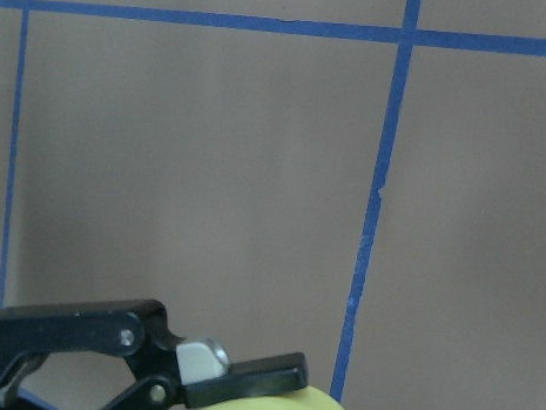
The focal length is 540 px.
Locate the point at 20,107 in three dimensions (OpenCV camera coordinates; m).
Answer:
(-0.258, -0.100, 0.576)

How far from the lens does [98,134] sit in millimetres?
517

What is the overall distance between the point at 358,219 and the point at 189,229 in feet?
0.508

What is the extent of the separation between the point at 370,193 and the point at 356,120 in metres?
0.052

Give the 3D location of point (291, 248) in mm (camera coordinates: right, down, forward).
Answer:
(14, 33, 412)

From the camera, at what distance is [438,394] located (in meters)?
0.355

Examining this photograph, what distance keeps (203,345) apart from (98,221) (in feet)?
1.218

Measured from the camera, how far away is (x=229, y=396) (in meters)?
0.173

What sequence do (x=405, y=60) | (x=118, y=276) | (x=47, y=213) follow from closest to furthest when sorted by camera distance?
(x=405, y=60), (x=118, y=276), (x=47, y=213)

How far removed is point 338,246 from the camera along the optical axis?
39.0 centimetres

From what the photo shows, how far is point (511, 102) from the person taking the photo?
0.324 m

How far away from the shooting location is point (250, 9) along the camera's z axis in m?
0.422

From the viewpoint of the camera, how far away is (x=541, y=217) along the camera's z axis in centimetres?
31.7

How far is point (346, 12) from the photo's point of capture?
1.245 ft

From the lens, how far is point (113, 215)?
20.15 inches

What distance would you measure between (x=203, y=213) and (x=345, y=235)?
0.130 meters

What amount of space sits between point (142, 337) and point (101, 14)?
16.09 inches

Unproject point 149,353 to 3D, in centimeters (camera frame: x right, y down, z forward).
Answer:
(-4.1, 4.9, 18.2)

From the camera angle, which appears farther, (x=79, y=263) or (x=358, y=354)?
(x=79, y=263)

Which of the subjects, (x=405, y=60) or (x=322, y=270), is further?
(x=322, y=270)

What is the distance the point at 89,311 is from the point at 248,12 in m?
0.305

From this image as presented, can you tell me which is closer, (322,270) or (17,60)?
(322,270)

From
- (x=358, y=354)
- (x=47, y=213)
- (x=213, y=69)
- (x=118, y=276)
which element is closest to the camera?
(x=358, y=354)
